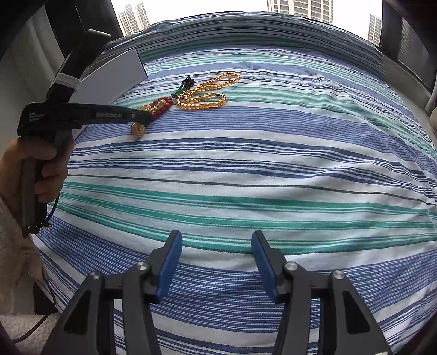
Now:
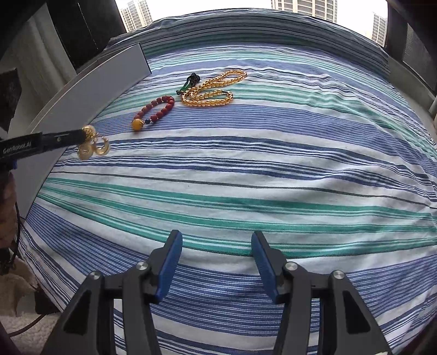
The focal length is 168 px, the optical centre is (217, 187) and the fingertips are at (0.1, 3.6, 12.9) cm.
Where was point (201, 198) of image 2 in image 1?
[195, 197]
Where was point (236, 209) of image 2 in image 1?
[228, 207]
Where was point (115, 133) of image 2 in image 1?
[112, 137]
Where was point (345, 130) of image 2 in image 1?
[338, 129]
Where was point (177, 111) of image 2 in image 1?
[171, 114]
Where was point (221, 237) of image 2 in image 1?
[214, 234]
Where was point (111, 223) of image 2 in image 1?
[109, 223]
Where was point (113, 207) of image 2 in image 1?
[111, 208]
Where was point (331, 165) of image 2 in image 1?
[323, 163]
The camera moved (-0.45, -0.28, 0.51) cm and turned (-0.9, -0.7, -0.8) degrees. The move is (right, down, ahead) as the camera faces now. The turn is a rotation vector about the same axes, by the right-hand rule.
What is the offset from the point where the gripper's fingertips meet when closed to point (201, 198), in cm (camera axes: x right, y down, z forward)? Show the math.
Match in image 1: (195, 197)
Lens distortion: small
With the camera's turn undone = (195, 197) rotated by (0.9, 0.7, 0.8) degrees = (197, 194)
Disparity in x = 197 - 201 = -4 px, too small to triangulate
Estimated depth ≈ 14.7 cm
Right of the camera = (x - centre x) · depth / focal length = (201 - 217) · 14.7 / 168 = -1.4 cm
Down from the camera = (y - centre y) · depth / focal length = (198 - 187) · 14.7 / 168 = 1.0 cm
From the fingertips = (right, down, depth) - fingertips = (-1.4, 1.0, 14.7) - (0.1, 3.6, 12.9) = (-1.5, -2.6, 1.8) cm
Between the fingers? no
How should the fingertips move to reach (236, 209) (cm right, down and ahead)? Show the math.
Match in image 1: (228, 207)
Lens distortion: small
With the camera's turn undone = (228, 207) rotated by (0.9, 0.7, 0.8) degrees = (230, 205)
Disparity in x = 230 - 236 = -6 px, too small to triangulate
Estimated depth ≈ 13.8 cm
Right of the camera = (x - centre x) · depth / focal length = (236 - 217) · 13.8 / 168 = 1.6 cm
Down from the camera = (y - centre y) · depth / focal length = (209 - 187) · 13.8 / 168 = 1.8 cm
From the fingertips = (right, down, depth) - fingertips = (1.6, 1.8, 13.8) - (0.1, 3.6, 12.9) = (1.5, -1.8, 0.9) cm
Between the fingers? maybe
